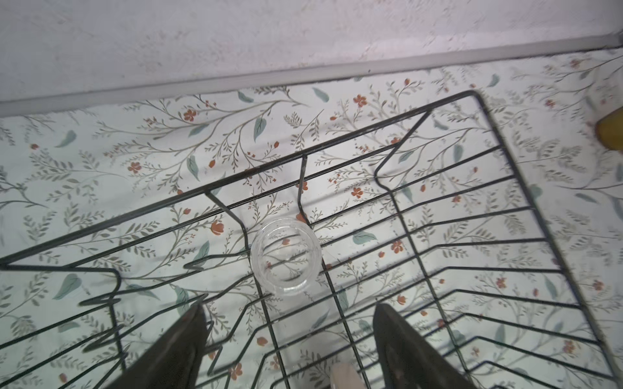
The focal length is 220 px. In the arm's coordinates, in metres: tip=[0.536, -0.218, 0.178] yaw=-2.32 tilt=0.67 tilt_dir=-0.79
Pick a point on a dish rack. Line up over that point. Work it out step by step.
Dish rack: pixel (280, 369)
Going straight down, the gripper lands at: (285, 268)
Error right in the picture ≈ -0.005 m
Error up in the picture ≈ -0.103 m
Picture right, in the arm's axes = (cos(yaw), sin(yaw)) = (cos(-2.32), sin(-2.32)) = (-0.681, -0.732)
Picture up, in the arm's axes = (-sin(yaw), cos(yaw)) = (0.732, -0.681)
Move = error right × picture right + error up × picture up = -0.005 × (-0.681, -0.732) + (-0.103) × (0.732, -0.681) = (-0.072, 0.074) m
Goal = tip + move = (0.536, -0.218) + (-0.072, 0.074) = (0.464, -0.144) m
Distance to move = √((-0.072)² + 0.074²) = 0.103 m
Lined up before moving (within 0.02 m)? 0.103 ≥ 0.02, so no
